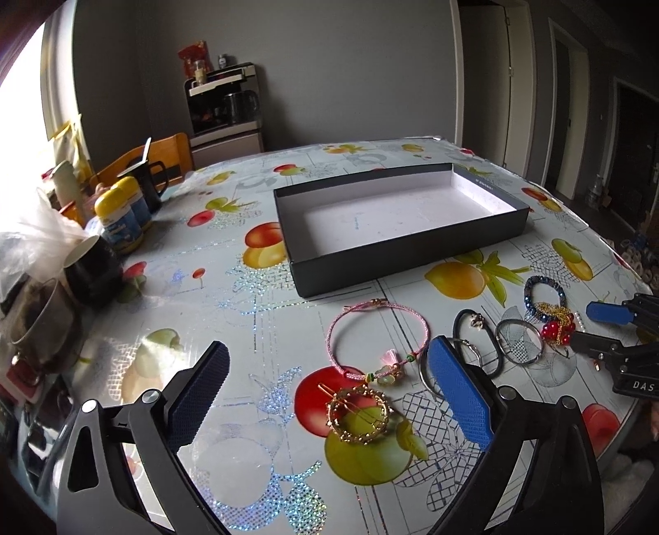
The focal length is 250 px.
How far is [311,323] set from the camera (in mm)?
200

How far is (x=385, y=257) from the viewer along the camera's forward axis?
0.215 m

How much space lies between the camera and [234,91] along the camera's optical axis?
3.314 ft

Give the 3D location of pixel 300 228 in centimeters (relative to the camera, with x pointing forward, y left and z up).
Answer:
(30.7, 3.5, 5.4)

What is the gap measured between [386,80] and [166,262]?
5.057ft

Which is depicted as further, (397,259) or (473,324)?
(397,259)

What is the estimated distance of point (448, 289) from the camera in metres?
0.211

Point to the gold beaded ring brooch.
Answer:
(358, 412)

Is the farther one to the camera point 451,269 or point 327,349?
point 451,269

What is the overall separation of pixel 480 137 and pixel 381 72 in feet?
3.987

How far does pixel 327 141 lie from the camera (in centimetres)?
138.4

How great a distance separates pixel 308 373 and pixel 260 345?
46mm

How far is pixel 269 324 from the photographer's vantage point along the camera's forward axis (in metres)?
0.203

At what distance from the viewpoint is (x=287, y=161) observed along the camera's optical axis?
0.556 meters

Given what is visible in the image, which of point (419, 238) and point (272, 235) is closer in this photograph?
point (419, 238)

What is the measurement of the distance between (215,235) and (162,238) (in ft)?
0.372

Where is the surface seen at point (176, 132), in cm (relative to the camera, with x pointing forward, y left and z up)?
(111.8, 89.9, 81.7)

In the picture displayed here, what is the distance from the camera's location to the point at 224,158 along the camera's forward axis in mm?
1007
